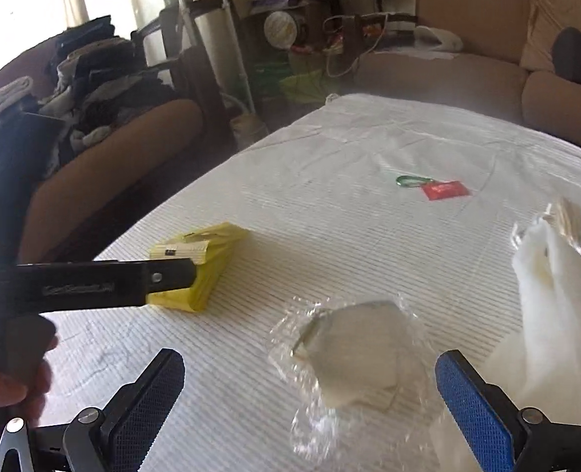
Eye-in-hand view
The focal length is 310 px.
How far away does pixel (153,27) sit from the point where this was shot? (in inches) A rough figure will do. I'd say 39in.
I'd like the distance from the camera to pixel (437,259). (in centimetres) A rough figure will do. Roughly 23cm.
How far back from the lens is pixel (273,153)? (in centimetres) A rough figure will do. The depth is 44cm.
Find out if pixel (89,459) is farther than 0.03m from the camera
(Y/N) Y.
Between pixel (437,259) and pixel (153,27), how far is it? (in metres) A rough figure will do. They're about 1.40m apart.
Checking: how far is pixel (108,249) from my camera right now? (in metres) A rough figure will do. 0.35m or so.
